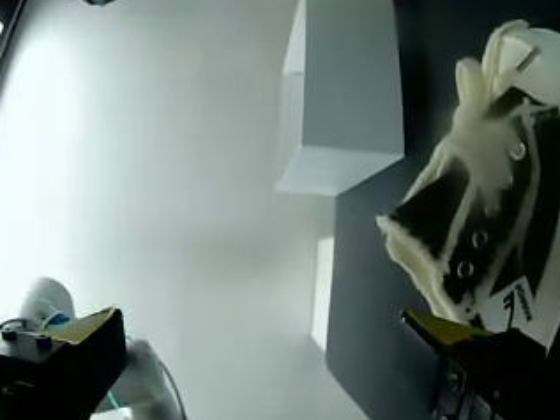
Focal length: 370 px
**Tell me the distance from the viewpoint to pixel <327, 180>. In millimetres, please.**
664 millimetres.

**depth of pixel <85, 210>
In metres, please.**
1.624 metres.

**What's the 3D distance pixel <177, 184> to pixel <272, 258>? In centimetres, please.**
55.2 centimetres.

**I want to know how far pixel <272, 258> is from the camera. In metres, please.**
1.677 metres.

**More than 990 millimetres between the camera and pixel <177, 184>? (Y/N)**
Y.

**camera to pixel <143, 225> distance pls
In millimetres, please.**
1639 millimetres.

